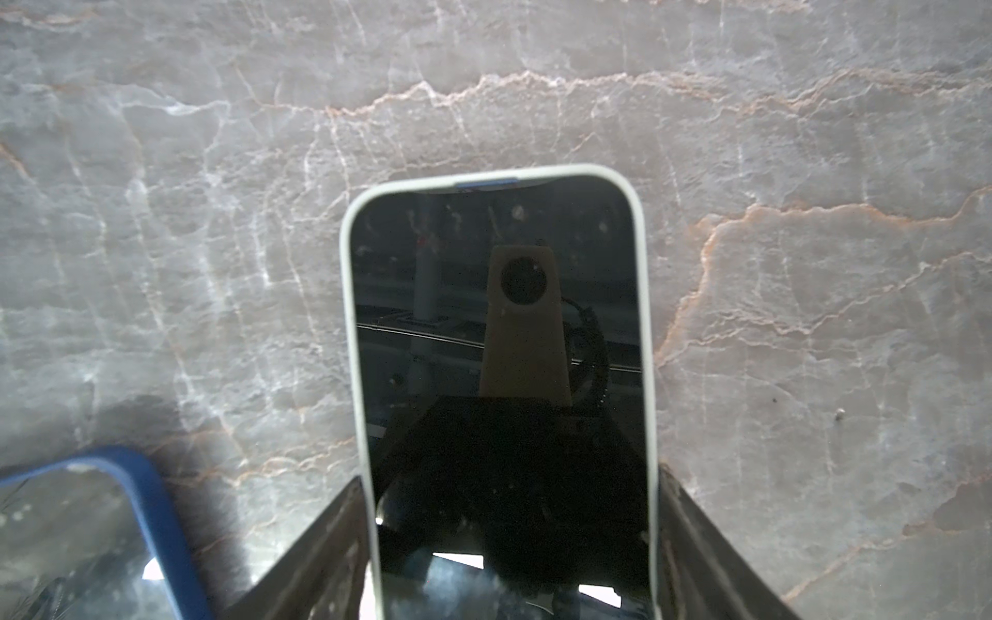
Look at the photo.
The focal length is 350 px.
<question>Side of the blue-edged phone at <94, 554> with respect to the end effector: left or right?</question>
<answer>It's left for the blue-edged phone at <94, 554>.</answer>
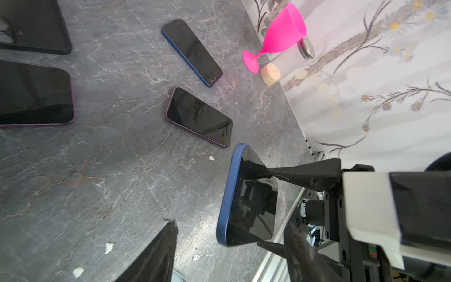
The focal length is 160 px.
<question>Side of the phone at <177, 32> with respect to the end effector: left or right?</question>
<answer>It's left for the phone at <177, 32>.</answer>
